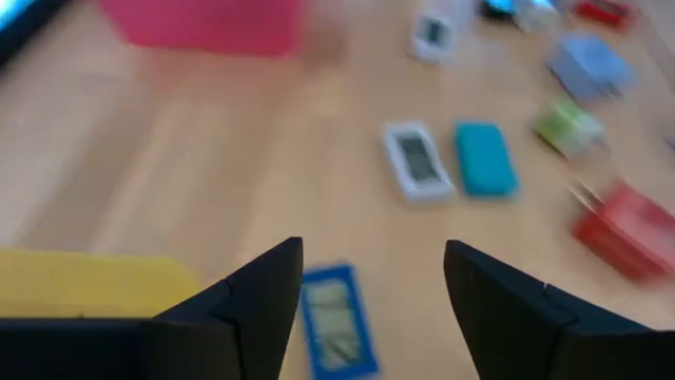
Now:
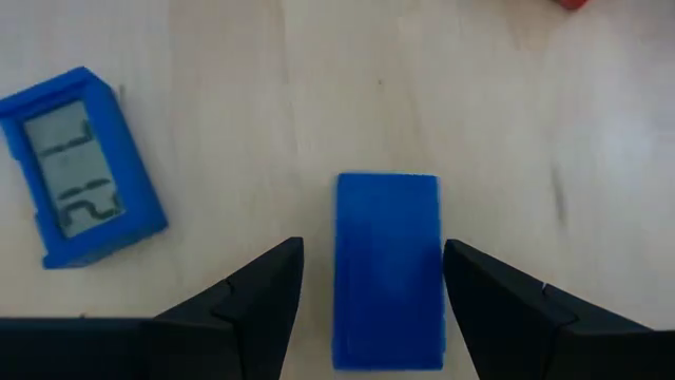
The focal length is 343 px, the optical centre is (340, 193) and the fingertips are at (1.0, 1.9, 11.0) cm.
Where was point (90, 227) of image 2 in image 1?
[339, 366]
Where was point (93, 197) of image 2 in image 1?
[341, 344]
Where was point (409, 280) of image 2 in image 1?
out of view
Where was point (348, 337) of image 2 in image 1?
out of view
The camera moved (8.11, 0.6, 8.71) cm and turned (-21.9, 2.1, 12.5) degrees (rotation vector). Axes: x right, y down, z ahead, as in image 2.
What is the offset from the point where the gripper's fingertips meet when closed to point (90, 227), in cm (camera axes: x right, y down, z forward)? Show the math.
In image 1: (339, 366)
Lens distortion: small
Corrected for the turn = (339, 366) rotated by (21.9, -2.1, -12.5) degrees = (347, 221)
Shift in x = 347 − 90 = 257 px
Pixels from centre = 347 − 340 = 7 px
Depth = (focal length × move right − pixels from centre × move ahead) ÷ shift = (343 × 8.11 − 7 × 8.71) ÷ 257 = (2781.73 − 60.97) ÷ 257 = 2720.76 ÷ 257 = 10.6 cm
Right of the camera ≈ -7.9 cm
Down from the camera ≈ 1.1 cm
From the fingertips = (right, down, depth) − fingertips = (-7.9, 1.1, 10.6) − (1.0, 1.9, 11.0) = (-8.9, -0.8, -0.4) cm
Between the fingers? no
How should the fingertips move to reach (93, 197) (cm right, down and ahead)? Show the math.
In image 1: (341, 344)
Lens distortion: small
Corrected for the turn = (341, 344) rotated by (21.9, -2.1, -12.5) degrees = (345, 203)
Shift in x = 345 − 93 = 252 px
Pixels from centre = 345 − 340 = 5 px
Depth = (focal length × move right − pixels from centre × move ahead) ÷ shift = (343 × 8.11 − 5 × 8.71) ÷ 252 = (2781.73 − 43.55) ÷ 252 = 2738.18 ÷ 252 = 10.9 cm
Right of the camera ≈ -8.0 cm
Down from the camera ≈ 0.1 cm
From the fingertips = (right, down, depth) − fingertips = (-8.0, 0.1, 10.9) − (1.0, 1.9, 11.0) = (-9.0, -1.8, -0.1) cm
Between the fingers? no
